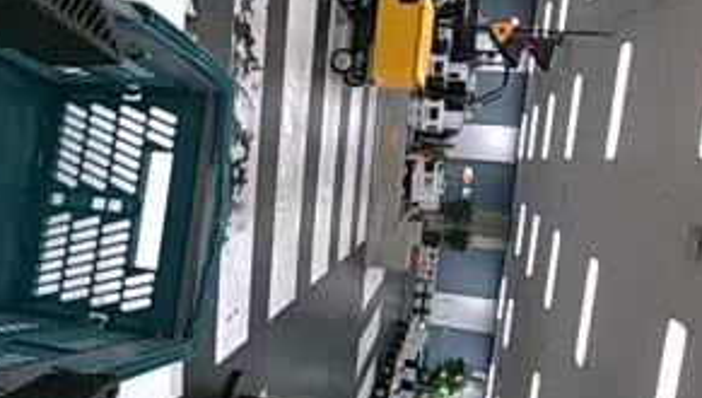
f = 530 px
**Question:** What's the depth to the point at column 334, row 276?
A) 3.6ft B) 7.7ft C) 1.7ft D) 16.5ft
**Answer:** D)

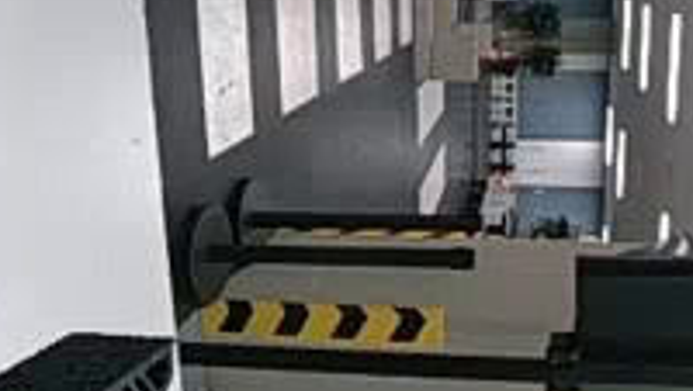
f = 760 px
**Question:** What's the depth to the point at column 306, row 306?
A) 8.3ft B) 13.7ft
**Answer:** A)

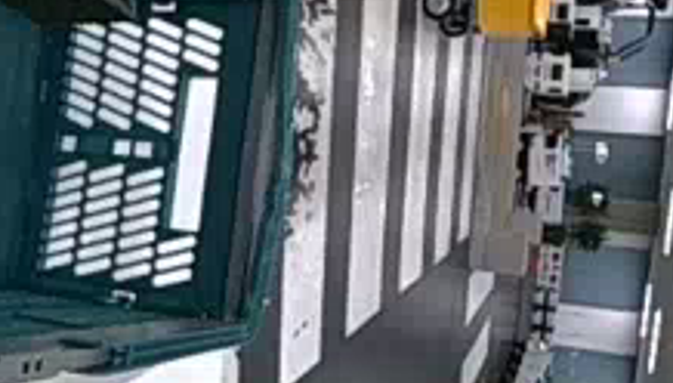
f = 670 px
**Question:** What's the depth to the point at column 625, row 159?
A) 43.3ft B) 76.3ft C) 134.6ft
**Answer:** A)

